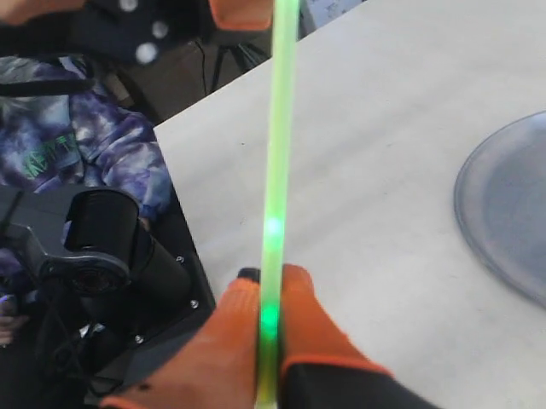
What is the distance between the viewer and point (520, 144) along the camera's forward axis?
1.541 feet

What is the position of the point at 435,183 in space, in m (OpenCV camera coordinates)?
(0.190, -0.004, 0.491)

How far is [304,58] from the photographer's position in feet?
2.634

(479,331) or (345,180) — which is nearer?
(479,331)

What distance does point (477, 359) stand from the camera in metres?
0.356

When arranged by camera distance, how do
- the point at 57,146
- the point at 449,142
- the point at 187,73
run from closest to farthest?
the point at 449,142, the point at 57,146, the point at 187,73

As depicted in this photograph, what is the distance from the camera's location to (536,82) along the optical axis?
0.535 metres

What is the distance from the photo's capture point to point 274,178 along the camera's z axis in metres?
0.091

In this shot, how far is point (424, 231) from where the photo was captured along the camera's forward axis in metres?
0.455

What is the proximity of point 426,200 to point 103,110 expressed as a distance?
2.494 ft

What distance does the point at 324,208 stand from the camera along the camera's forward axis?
53.3 centimetres

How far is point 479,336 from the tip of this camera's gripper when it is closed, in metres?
0.320

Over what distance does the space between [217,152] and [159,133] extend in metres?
0.181

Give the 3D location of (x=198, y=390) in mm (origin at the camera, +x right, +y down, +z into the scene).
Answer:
(-11, 30, 62)

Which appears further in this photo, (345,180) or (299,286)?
(345,180)

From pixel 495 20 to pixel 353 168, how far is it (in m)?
0.340

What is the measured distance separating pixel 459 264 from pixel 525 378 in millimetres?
113

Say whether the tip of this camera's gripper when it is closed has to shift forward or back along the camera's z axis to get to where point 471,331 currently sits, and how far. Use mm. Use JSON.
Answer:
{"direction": "forward", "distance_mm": 252}

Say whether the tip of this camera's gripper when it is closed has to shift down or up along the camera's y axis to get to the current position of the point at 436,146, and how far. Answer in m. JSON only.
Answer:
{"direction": "up", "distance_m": 0.083}

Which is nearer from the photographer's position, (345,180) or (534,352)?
(534,352)

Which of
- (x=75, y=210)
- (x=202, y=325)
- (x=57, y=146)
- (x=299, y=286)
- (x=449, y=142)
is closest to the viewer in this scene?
(x=299, y=286)

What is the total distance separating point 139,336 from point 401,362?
0.915ft

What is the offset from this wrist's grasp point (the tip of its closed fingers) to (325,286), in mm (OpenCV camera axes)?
(59, 77, 338)

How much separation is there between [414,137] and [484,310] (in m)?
0.248

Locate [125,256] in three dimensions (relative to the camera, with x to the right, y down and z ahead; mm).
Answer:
(-138, 65, 400)

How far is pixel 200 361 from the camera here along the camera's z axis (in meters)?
0.071

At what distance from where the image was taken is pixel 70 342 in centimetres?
46.8
